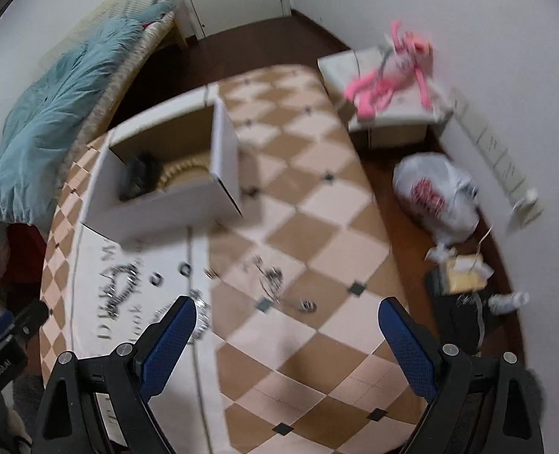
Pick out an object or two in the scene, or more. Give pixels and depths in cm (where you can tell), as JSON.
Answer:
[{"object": "pink plush toy", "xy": [397, 74], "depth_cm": 59.6}, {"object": "checkered cloth", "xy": [308, 218], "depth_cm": 23.6}, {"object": "pendant necklace", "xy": [277, 284]}, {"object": "open cardboard box", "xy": [164, 214], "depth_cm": 22.1}, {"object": "thin chain", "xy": [199, 315]}, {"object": "thick silver chain", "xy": [124, 284]}]

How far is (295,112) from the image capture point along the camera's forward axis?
306 millimetres

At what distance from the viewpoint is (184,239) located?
25.1cm

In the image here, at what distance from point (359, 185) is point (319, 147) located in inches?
2.71

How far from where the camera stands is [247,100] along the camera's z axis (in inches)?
13.30

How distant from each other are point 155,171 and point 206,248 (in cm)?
14.1

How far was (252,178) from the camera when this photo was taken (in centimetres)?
26.9

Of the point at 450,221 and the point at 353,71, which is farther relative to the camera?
the point at 353,71

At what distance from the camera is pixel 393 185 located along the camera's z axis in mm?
704

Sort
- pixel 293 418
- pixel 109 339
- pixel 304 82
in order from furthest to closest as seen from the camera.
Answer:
pixel 304 82, pixel 109 339, pixel 293 418

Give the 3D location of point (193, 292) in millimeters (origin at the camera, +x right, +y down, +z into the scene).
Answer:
(-87, 65, 224)

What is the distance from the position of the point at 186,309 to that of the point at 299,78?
0.385 m

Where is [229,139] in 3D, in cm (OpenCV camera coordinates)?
(-5.5, -9.6, 24.7)

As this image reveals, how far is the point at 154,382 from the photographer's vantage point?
6.2 centimetres

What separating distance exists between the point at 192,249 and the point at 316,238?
130mm

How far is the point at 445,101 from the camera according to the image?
1.765 ft

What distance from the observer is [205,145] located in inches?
11.59

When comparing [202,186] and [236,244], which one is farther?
[236,244]
